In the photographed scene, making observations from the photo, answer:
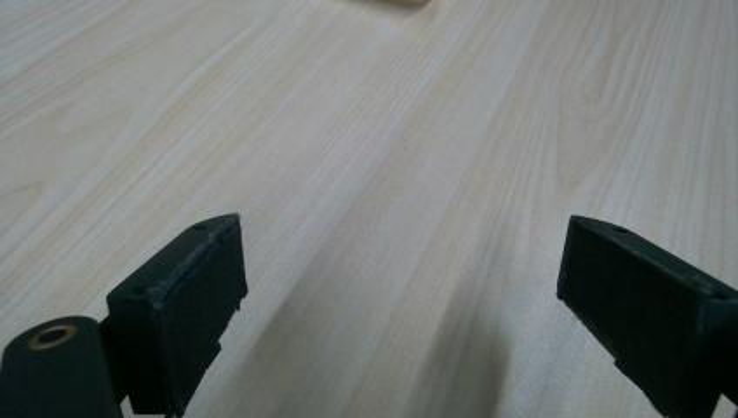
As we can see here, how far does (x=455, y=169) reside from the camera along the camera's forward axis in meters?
0.145

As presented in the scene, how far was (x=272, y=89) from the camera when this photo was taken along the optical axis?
6.34 inches

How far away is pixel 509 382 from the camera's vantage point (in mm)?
109

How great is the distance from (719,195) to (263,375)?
0.590 feet

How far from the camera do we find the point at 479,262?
0.127 m

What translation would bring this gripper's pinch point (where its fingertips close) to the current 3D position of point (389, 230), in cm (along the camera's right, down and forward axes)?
(-0.3, 0.1, 1.8)

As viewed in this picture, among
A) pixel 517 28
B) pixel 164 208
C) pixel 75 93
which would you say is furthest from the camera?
pixel 517 28

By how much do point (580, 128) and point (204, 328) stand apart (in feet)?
0.527

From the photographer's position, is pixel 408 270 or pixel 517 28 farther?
pixel 517 28

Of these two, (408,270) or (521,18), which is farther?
(521,18)

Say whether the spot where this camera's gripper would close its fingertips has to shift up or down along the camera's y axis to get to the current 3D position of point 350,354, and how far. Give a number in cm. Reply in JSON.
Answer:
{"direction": "down", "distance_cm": 3.6}

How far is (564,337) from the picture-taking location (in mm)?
116

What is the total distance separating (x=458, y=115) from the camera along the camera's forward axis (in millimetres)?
159

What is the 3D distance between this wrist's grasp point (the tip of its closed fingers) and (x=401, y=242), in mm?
17

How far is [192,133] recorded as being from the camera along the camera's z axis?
147 millimetres

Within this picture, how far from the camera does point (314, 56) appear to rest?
0.566ft

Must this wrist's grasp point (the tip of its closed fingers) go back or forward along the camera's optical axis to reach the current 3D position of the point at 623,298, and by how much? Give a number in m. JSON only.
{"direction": "back", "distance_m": 0.037}

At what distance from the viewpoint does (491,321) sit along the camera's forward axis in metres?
0.117

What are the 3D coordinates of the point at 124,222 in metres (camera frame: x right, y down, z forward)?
(-0.083, 0.005, 0.127)

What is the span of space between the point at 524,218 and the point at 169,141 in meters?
0.137

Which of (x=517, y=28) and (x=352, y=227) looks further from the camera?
(x=517, y=28)

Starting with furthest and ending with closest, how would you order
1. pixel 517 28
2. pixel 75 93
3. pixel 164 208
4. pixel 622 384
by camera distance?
pixel 517 28
pixel 75 93
pixel 164 208
pixel 622 384

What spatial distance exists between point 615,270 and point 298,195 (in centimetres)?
9.8

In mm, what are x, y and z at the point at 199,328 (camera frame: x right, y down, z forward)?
(-31, 22, 70)

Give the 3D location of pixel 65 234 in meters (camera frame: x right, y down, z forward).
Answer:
(-0.100, 0.009, 0.124)

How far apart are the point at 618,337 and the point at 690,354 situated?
0.049 ft

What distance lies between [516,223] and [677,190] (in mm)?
71
